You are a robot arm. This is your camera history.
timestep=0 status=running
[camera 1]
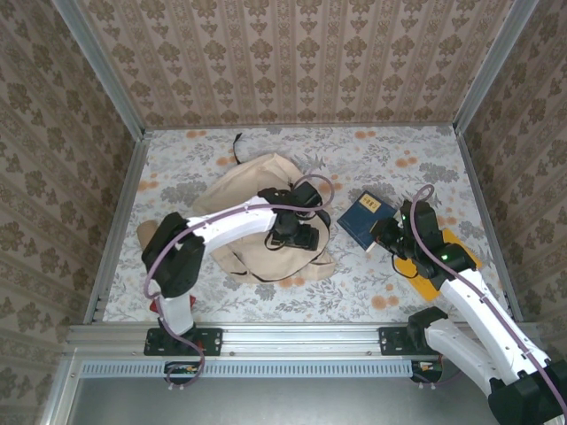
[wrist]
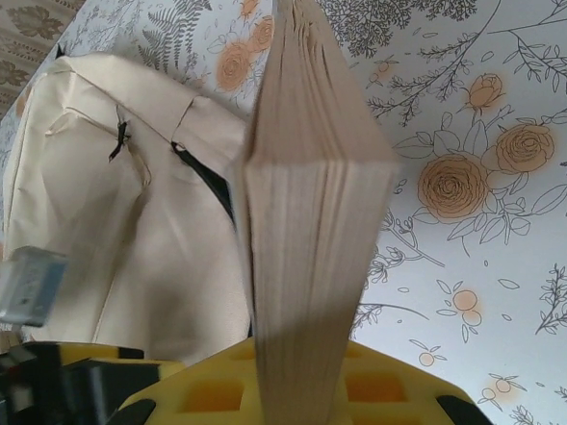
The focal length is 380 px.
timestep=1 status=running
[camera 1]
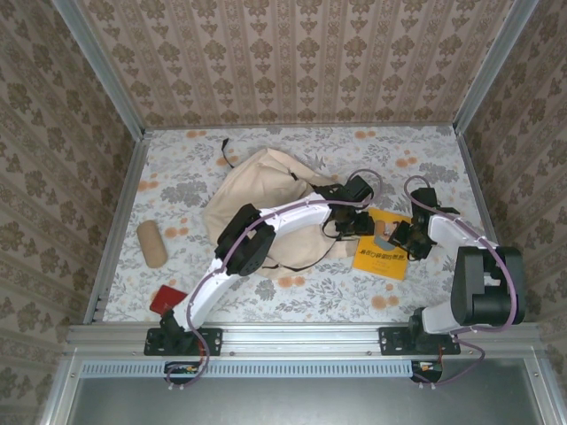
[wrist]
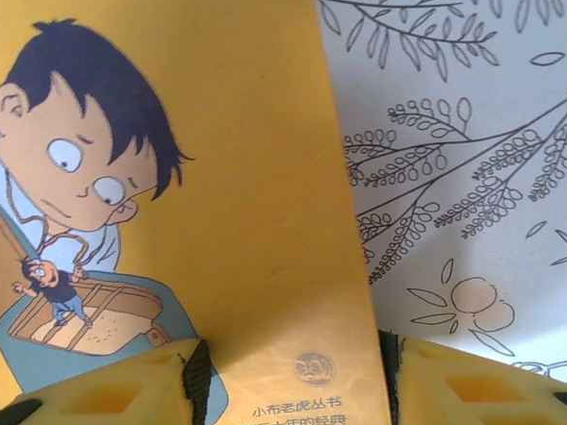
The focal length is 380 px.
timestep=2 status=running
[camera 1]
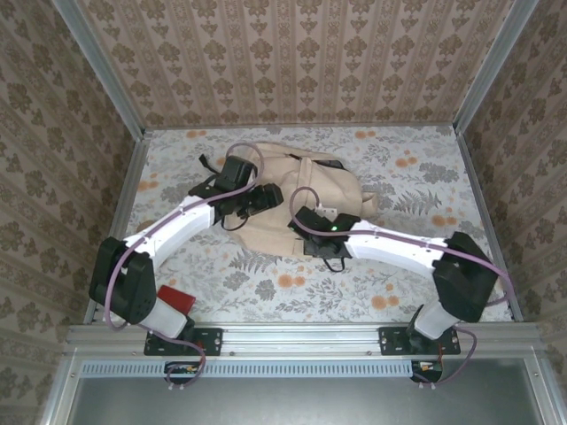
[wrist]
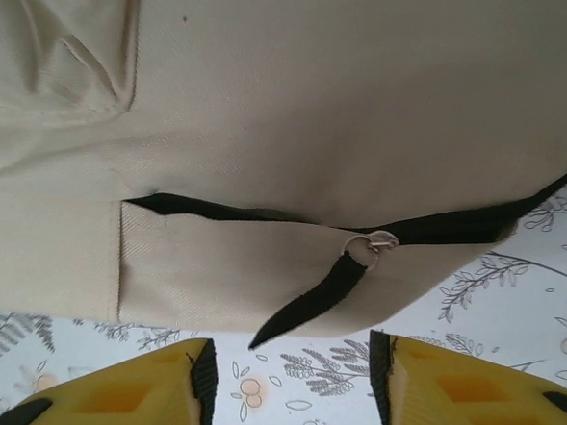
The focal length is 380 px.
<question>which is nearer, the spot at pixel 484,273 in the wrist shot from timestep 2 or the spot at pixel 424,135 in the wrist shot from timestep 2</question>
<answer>the spot at pixel 424,135 in the wrist shot from timestep 2</answer>
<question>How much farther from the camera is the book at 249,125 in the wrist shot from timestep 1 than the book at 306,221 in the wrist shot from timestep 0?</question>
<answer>2.7 cm</answer>
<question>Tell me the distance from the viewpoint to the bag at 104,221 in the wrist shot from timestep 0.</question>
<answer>approximately 35.2 cm</answer>
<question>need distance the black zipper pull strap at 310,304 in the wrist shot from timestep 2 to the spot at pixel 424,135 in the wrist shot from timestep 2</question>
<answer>approximately 6.6 cm</answer>
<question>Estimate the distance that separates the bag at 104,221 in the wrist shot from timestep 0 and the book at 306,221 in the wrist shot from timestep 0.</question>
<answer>approximately 34.9 cm</answer>
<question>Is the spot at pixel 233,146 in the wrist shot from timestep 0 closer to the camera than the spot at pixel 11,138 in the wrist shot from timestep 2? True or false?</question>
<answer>false</answer>
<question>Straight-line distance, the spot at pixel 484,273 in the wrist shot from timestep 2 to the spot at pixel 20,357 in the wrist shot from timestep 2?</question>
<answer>approximately 21.7 cm</answer>
